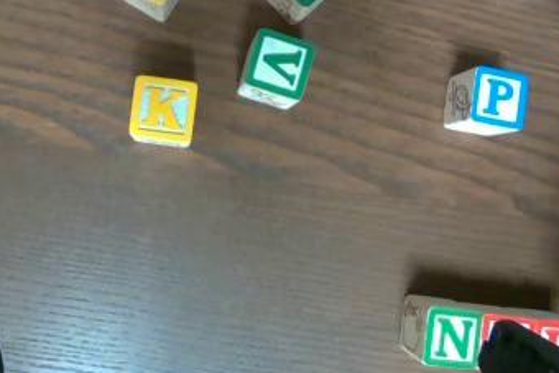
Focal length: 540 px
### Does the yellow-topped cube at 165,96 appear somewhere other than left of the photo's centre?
no

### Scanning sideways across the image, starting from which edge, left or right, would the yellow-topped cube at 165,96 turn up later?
right

